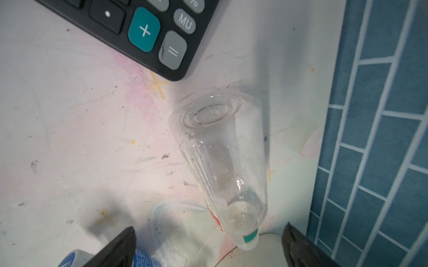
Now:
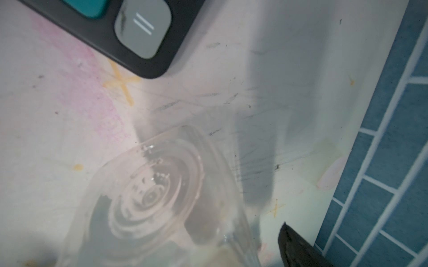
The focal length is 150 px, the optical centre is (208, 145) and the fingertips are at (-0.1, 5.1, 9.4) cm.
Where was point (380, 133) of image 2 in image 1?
[346, 106]
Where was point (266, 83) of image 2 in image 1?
[248, 77]
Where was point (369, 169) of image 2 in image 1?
[343, 137]
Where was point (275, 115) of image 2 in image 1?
[257, 98]
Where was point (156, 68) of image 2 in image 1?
[178, 75]
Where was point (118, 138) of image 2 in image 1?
[156, 121]
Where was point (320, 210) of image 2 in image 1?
[309, 176]
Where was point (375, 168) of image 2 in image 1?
[347, 135]
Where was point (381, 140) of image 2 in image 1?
[348, 111]
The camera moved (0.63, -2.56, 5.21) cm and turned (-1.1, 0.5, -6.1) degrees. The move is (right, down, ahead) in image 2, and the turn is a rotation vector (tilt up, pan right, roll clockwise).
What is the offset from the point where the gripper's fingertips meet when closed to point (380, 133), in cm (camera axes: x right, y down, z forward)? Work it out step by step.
Match in image 1: (346, 106)
Lens distortion: small
Without the rotation = (346, 106) rotated by (1.1, -0.5, 6.1) degrees = (348, 118)
Shift in x = 348 − 380 = -32 px
Pixels from centre = 348 − 208 = 140 px
Depth = (focal length × move right − pixels from centre × move ahead) ÷ shift = (150 × 0.63 − 140 × 5.21) ÷ (-32) = (94.5 − 729.4) ÷ (-32) = -634.9 ÷ (-32) = 19.8 cm
Right of the camera = (x − centre x) × depth ÷ focal length = (380 − 208) × 19.8 ÷ 150 = 22.7 cm
Down from the camera = (y − centre y) × depth ÷ focal length = (133 − 145) × 19.8 ÷ 150 = -1.6 cm
Offset = (right, down, depth) − fingertips = (22.7, -1.6, 19.8) − (-0.1, 5.1, 9.4) = (22.8, -6.7, 10.4) cm
Between the fingers? no
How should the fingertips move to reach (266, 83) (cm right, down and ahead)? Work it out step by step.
Match in image 1: (248, 77)
Lens distortion: small
Without the rotation = (248, 77) rotated by (1.1, -0.5, 6.1) degrees = (254, 78)
Shift in x = 254 − 266 = -12 px
Pixels from centre = 254 − 208 = 46 px
Depth = (focal length × move right − pixels from centre × move ahead) ÷ shift = (150 × 0.63 − 46 × 5.21) ÷ (-12) = (94.5 − 239.66) ÷ (-12) = -145.16 ÷ (-12) = 12.1 cm
Right of the camera ≈ 4.8 cm
Down from the camera ≈ -4.7 cm
Offset = (right, down, depth) − fingertips = (4.8, -4.7, 12.1) − (-0.1, 5.1, 9.4) = (4.9, -9.8, 2.7) cm
Between the fingers? no
